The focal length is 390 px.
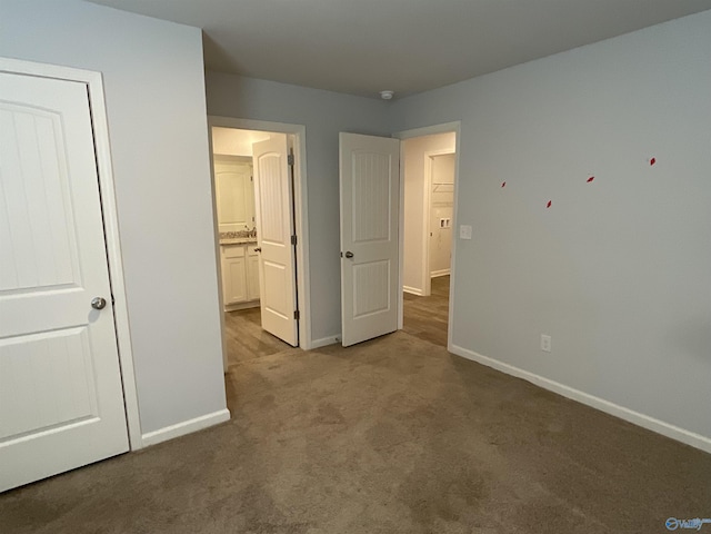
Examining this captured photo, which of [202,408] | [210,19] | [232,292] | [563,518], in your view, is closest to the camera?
[563,518]

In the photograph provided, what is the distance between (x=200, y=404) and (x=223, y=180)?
331cm

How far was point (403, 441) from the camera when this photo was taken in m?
2.28

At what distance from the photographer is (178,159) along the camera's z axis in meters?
2.15

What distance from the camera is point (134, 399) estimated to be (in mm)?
2186

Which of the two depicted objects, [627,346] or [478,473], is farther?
[627,346]

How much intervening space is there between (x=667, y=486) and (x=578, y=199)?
1.67 m

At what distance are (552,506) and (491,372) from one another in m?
1.43

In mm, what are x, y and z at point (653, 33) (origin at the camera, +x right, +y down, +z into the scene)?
(1678, -1310, 2170)

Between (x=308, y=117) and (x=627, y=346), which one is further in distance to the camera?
(x=308, y=117)

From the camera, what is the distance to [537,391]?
112 inches

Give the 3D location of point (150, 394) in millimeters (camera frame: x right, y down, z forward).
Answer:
(-1188, 737, 2234)

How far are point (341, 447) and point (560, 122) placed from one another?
99.5 inches

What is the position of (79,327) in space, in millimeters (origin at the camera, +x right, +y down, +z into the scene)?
(-1436, 315, 2006)

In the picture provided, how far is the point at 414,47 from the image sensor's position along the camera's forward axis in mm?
2441

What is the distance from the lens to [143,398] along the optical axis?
7.28 feet

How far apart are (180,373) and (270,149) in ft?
7.19

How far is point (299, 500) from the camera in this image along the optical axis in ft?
6.02

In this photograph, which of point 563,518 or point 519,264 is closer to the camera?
point 563,518

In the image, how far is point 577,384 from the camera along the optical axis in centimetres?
272

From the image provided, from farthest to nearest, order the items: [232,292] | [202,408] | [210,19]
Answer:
[232,292] > [202,408] > [210,19]

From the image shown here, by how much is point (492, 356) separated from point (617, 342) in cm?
98

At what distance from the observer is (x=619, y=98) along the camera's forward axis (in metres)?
2.34
